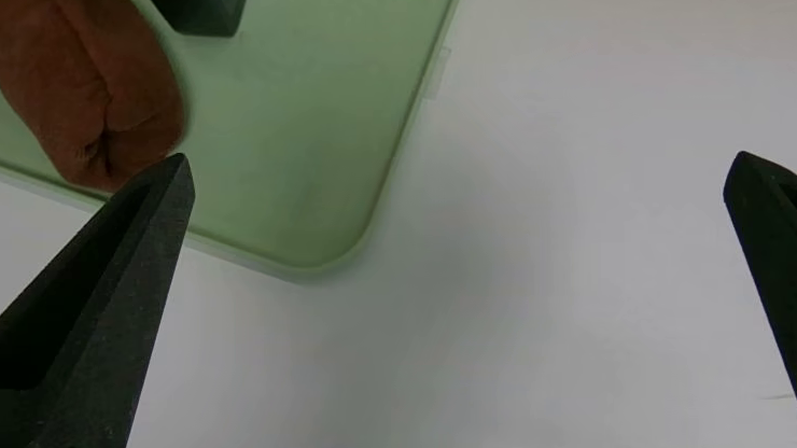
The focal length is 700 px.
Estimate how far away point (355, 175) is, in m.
0.349
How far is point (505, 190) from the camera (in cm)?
34.2
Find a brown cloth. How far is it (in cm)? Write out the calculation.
Location: (63, 32)
Edges: (8, 103), (137, 10)
Size in the image = sqrt((137 - 8)^2 + (103 - 10)^2) = 159 px
Real size ≈ 7.4 cm
Distance = focal length * real size / size in the image = 700 * 7.4 / 159 = 32.6 cm
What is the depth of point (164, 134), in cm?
33.5
